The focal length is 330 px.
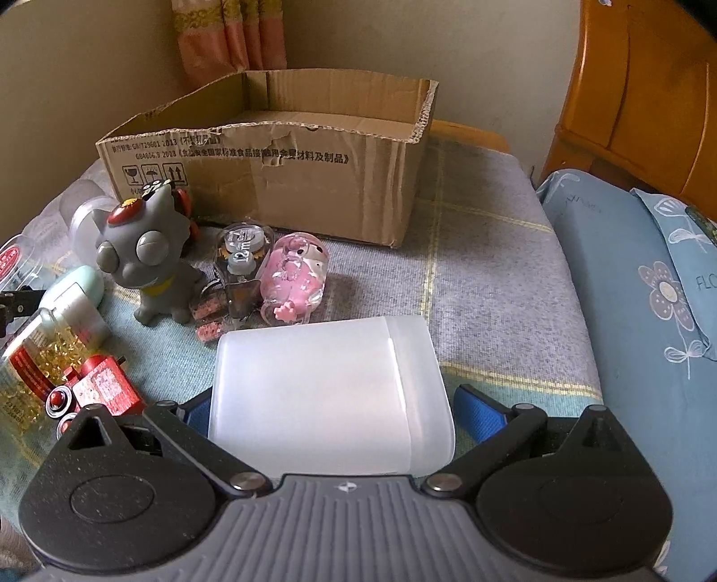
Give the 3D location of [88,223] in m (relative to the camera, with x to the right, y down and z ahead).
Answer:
(-0.180, -0.058, 0.175)

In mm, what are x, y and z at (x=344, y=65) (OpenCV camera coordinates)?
(-6, -679, 761)

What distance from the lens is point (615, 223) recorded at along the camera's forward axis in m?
0.450

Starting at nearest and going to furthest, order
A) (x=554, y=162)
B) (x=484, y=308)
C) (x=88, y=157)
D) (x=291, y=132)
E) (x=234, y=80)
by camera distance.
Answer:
(x=291, y=132) → (x=484, y=308) → (x=234, y=80) → (x=88, y=157) → (x=554, y=162)

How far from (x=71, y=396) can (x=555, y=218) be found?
716 mm

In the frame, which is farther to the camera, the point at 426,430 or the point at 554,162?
the point at 554,162

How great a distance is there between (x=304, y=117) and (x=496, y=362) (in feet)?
1.160

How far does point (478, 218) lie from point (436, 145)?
0.487ft

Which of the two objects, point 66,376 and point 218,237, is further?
point 218,237

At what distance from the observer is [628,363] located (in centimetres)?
28.1

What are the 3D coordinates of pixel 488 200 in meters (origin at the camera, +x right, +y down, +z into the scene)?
(0.127, -0.094, 0.269)

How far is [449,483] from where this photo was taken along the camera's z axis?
5.5 cm

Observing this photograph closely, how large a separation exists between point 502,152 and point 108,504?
44.9 centimetres

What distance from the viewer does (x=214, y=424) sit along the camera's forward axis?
0.327ft

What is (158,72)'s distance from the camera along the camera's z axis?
532 millimetres

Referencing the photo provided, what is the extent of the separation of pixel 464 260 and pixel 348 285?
0.269 ft

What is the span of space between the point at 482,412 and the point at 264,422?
0.073 meters

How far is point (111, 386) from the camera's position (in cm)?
11.8

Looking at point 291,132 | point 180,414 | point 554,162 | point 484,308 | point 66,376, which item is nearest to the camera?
point 180,414

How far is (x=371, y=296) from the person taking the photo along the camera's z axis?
191mm

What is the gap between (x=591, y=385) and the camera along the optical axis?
0.493 feet

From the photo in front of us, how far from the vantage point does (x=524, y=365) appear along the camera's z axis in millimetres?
162

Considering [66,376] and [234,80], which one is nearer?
[66,376]
